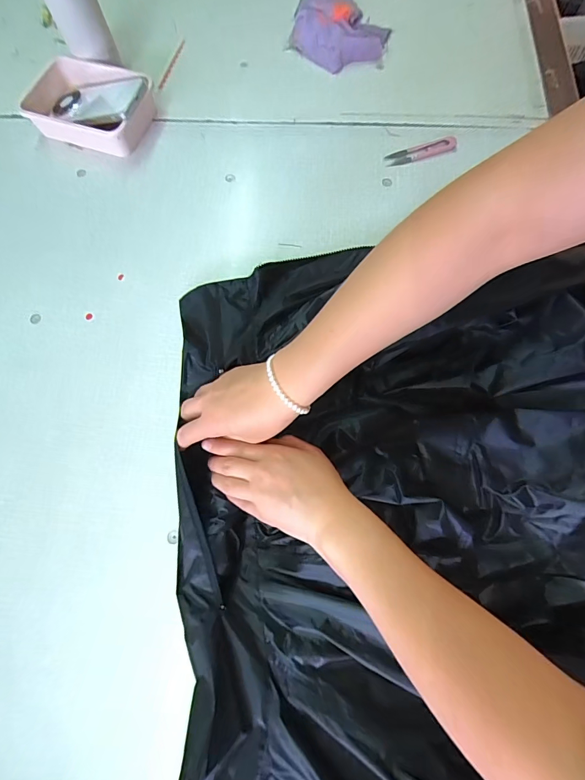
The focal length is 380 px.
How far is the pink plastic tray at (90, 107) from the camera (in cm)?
57.3
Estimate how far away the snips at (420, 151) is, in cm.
54.6
